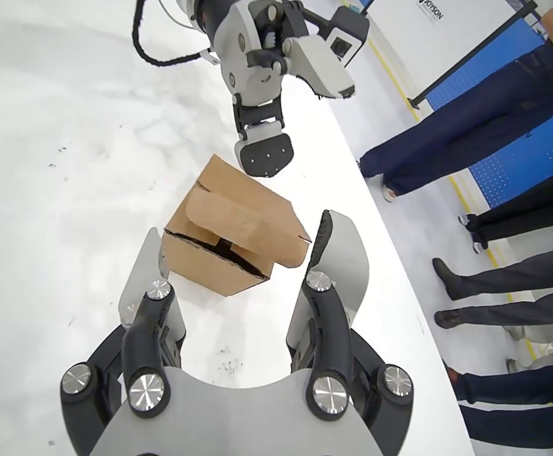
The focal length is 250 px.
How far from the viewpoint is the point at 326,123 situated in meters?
0.468

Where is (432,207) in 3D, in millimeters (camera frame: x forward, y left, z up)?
(2069, -1191, 146)

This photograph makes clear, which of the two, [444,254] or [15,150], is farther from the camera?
[444,254]

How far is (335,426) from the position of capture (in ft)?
0.183

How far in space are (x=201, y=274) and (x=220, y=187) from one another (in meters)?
0.085

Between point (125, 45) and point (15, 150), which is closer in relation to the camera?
point (15, 150)

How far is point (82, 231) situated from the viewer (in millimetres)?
203

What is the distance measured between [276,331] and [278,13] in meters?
0.281

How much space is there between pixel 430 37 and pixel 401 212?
2.061m

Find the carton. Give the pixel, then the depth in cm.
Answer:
[239,226], 16.9 cm

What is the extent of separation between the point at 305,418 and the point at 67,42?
0.428 m

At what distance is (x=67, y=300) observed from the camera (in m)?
0.179

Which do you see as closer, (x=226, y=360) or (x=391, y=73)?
(x=226, y=360)

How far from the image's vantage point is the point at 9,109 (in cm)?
20.4

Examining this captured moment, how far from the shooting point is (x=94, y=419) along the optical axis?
0.056 meters

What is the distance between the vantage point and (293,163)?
37.9cm

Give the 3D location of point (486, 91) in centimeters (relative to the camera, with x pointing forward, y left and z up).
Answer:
(108.1, -87.7, 56.8)

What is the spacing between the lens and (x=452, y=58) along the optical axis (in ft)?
7.991
